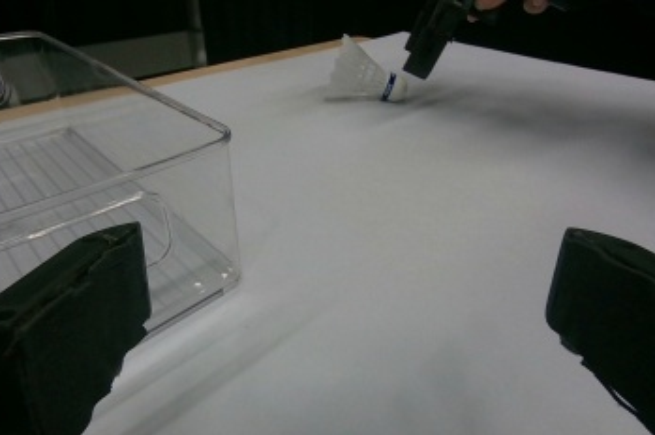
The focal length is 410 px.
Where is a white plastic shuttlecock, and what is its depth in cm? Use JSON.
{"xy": [361, 79], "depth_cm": 39.7}
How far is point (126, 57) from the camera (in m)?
1.711
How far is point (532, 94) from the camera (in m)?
0.444
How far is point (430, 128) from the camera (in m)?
0.366
